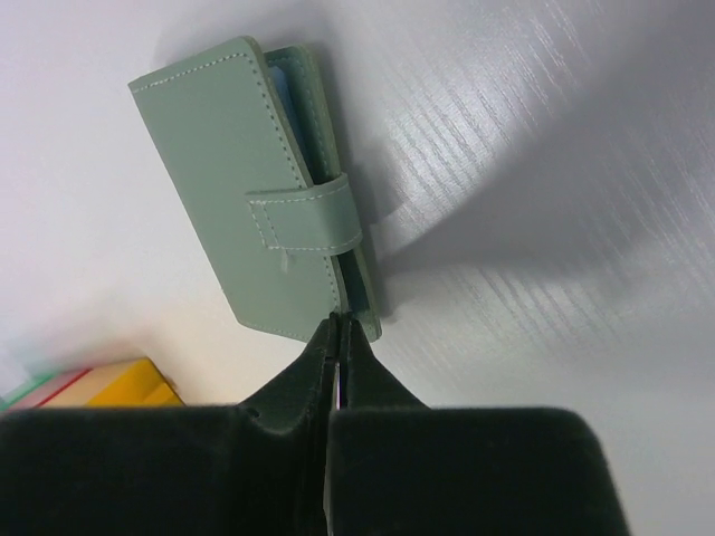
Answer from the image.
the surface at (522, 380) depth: 15 cm
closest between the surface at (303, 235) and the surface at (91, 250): the surface at (303, 235)
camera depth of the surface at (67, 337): 38 cm
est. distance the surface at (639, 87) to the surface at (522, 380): 10 cm
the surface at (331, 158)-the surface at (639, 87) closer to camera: the surface at (639, 87)
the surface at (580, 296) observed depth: 13 cm
